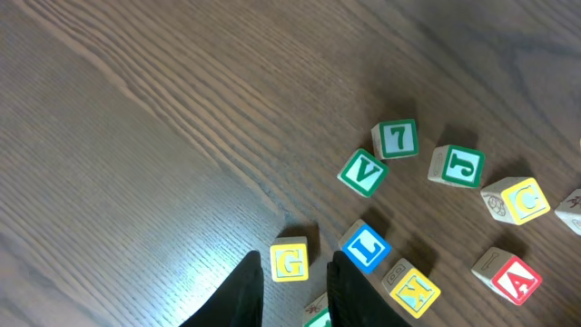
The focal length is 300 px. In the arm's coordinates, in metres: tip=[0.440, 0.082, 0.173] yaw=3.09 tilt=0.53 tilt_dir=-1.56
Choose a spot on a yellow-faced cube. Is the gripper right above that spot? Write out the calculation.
Yellow-faced cube: at (289, 257)
Spot straight below the gripper: (297, 214)
Gap right in the image ≈ -0.006 m
Gap up in the image ≈ -0.032 m
Image right, in the arm's axes = (cos(yaw), sin(yaw)) = (cos(3.09), sin(3.09)) = (-0.999, 0.052)
Image up, in the arm's axes = (-sin(yaw), cos(yaw)) = (-0.052, -0.999)
Move = gap right × image right + gap up × image up = -0.006 × (-0.999, 0.052) + (-0.032) × (-0.052, -0.999) = (0.008, 0.032) m
Goal = tip + move = (0.440, 0.082) + (0.008, 0.032) = (0.448, 0.114) m
Distance to move = √(0.008² + 0.032²) = 0.033 m
Lined up (within 0.02 m)? 0.033 ≥ 0.02, so no
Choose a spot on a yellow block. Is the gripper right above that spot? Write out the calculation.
Yellow block: at (523, 196)
Spot straight below the gripper: (297, 214)
Gap right in the image ≈ 0.181 m
Gap up in the image ≈ 0.019 m
Image right, in the arm's axes = (cos(yaw), sin(yaw)) = (cos(3.09), sin(3.09)) = (-0.999, 0.052)
Image up, in the arm's axes = (-sin(yaw), cos(yaw)) = (-0.052, -0.999)
Move = gap right × image right + gap up × image up = 0.181 × (-0.999, 0.052) + 0.019 × (-0.052, -0.999) = (-0.182, -0.010) m
Goal = tip + move = (0.440, 0.082) + (-0.182, -0.010) = (0.258, 0.072) m
Distance to move = √((-0.182)² + (-0.010)²) = 0.182 m
Lined up (within 0.02 m)? 0.182 ≥ 0.02, so no
